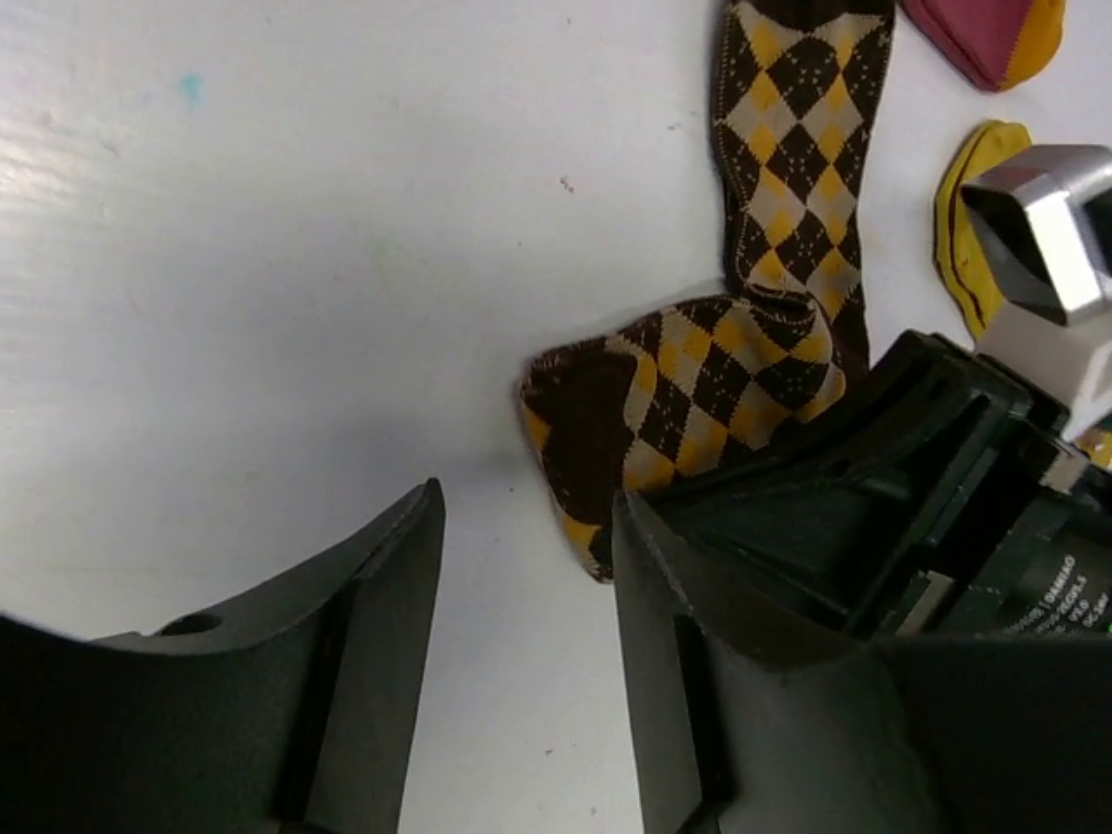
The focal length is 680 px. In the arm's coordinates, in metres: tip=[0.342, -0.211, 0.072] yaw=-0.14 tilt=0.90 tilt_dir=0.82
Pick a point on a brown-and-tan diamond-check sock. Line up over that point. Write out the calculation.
Brown-and-tan diamond-check sock: at (669, 398)
Going straight down, the gripper lands at: (412, 448)
Offset right in the picture ≈ 0.089 m
Offset up in the picture ≈ 0.009 m
Picture right, in the arm's axes = (cos(yaw), sin(yaw)) = (cos(-0.14), sin(-0.14)) = (0.990, -0.140)
Picture up, in the arm's axes = (-sin(yaw), cos(yaw)) = (0.140, 0.990)
Move = offset right · picture right + offset up · picture up = 0.089 · (0.990, -0.140) + 0.009 · (0.140, 0.990) = (0.089, -0.004) m
Target = tip + move = (0.342, -0.211) + (0.089, -0.004) = (0.431, -0.215) m
Distance to move = √(0.089² + (-0.004)²) = 0.089 m
Lined up already (within 0.02 m)? 0.089 ≥ 0.02, so no
